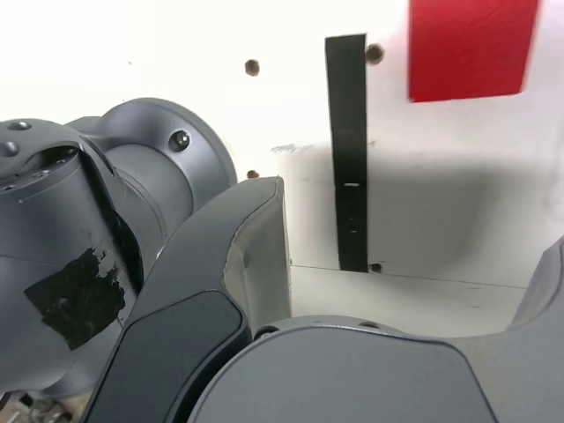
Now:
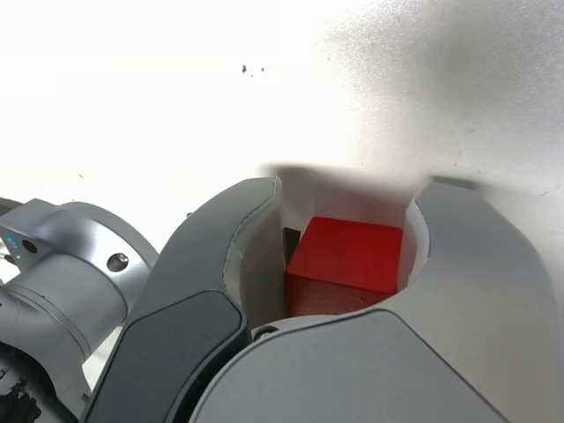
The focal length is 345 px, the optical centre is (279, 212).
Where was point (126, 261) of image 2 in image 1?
[187, 139]
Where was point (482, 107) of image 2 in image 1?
out of view
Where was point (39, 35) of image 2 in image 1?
out of view
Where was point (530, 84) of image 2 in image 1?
out of view
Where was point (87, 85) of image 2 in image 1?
out of view
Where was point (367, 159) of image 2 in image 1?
out of view
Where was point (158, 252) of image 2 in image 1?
[216, 132]
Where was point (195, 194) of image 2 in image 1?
[251, 33]
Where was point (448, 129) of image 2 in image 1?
out of view
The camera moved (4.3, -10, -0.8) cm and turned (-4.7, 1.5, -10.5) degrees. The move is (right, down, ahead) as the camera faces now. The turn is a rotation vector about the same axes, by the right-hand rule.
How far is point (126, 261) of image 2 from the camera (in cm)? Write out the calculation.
In image 1: (187, 139)
Lens distortion: small
Corrected for the turn = (187, 139) rotated by (4.7, -1.5, 10.5) degrees = (193, 91)
Disparity in y = 91 − 261 = -170 px
Pixels from centre = 91 − 212 = -121 px
Depth = (focal length × move down − pixels from centre × move ahead) / disparity = (345 × (-10) − (-121) × (-0.8)) / (-170) = (-3450 − 96.8) / (-170) = -3546.8 / (-170) = 20.9 cm
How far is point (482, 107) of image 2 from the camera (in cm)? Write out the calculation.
In image 1: out of view, so can't triangulate
Estimated depth ≈ 11.1 cm
